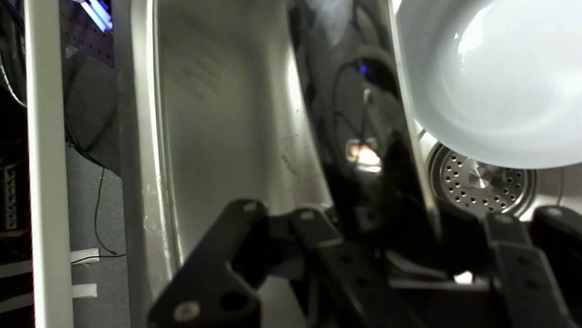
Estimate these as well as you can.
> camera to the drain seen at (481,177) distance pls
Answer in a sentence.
It's about 340 mm away.
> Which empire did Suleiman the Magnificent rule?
the Ottoman Empire
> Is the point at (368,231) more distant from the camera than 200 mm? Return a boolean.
False
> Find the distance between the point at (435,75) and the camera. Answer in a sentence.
Its depth is about 342 mm.
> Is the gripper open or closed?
open
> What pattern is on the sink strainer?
small round holes
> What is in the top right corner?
a white bowl
